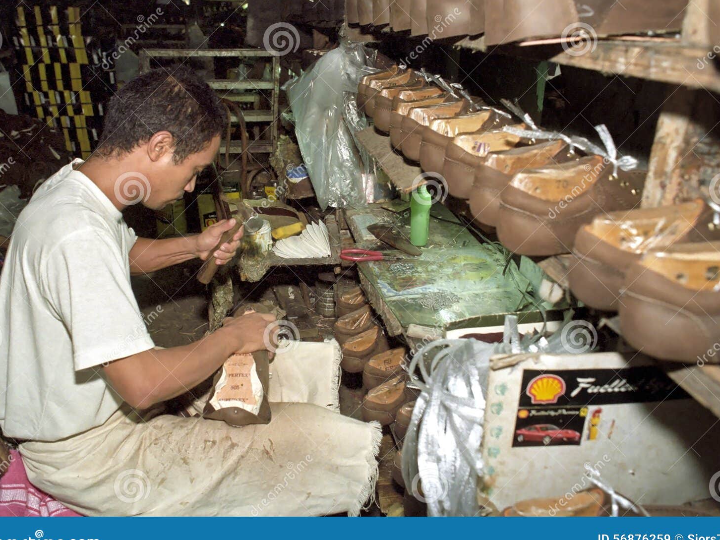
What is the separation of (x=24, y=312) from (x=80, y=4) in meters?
8.13

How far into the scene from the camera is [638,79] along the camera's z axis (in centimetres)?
187

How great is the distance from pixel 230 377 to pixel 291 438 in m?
0.36

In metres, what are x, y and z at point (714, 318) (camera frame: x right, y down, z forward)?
(0.59, 0.08, 0.90)

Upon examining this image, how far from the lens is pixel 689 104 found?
42.7 inches

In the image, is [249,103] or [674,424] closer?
[674,424]

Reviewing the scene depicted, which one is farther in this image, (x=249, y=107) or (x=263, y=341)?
(x=249, y=107)

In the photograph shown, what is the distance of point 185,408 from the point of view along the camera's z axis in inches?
99.0

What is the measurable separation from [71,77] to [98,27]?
861mm

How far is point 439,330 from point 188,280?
13.7 ft

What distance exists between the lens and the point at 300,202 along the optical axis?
18.7ft

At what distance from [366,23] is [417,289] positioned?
1.68 meters

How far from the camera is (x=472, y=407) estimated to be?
61.8 inches

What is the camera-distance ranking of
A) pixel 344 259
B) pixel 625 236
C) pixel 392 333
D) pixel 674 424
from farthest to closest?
pixel 344 259 → pixel 392 333 → pixel 674 424 → pixel 625 236

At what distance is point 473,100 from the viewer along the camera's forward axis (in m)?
2.40

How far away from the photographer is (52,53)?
25.0 feet

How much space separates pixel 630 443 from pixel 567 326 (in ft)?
1.47

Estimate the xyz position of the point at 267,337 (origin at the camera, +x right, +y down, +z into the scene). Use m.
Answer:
(-0.40, 0.29, 2.31)

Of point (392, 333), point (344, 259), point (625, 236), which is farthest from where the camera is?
point (344, 259)

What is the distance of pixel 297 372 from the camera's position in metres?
2.59

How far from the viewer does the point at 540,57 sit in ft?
4.73

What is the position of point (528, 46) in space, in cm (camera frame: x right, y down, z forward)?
(46, -61, 147)

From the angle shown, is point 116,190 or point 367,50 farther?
point 367,50
